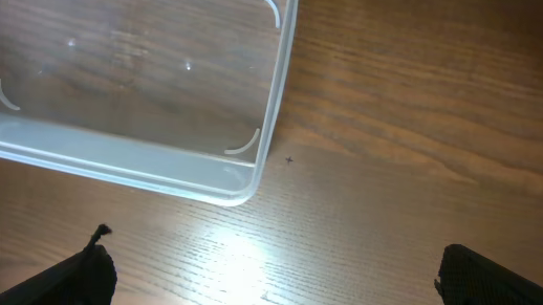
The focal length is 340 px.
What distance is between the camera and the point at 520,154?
28.1 centimetres

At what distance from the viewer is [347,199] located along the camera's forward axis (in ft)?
0.998

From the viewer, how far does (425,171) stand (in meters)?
0.293

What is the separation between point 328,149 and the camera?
0.991 feet

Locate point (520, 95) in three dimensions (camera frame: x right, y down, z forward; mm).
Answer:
(206, -47, 277)

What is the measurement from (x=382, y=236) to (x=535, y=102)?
0.169 metres

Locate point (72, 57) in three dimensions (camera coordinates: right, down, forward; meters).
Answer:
(-0.192, -0.093, 0.327)

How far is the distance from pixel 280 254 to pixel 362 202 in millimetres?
89

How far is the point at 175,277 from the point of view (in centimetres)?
33.3

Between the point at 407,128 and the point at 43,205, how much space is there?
36.1 cm

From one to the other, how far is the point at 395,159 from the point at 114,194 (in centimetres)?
26.7

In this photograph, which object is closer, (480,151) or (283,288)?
(480,151)

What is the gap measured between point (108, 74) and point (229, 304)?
0.249 meters

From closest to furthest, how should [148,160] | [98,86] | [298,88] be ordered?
[148,160]
[298,88]
[98,86]

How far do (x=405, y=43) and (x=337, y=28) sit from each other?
59 millimetres

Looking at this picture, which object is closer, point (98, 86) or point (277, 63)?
point (277, 63)

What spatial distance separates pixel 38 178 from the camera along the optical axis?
34.4 centimetres

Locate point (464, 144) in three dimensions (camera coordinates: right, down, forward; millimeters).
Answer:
(165, -7, 287)

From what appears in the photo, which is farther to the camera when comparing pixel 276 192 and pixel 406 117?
pixel 276 192

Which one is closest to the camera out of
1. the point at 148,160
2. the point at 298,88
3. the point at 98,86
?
the point at 148,160

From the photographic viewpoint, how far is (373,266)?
1.005 ft

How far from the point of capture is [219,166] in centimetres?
30.7

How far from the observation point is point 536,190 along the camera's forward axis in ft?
0.927
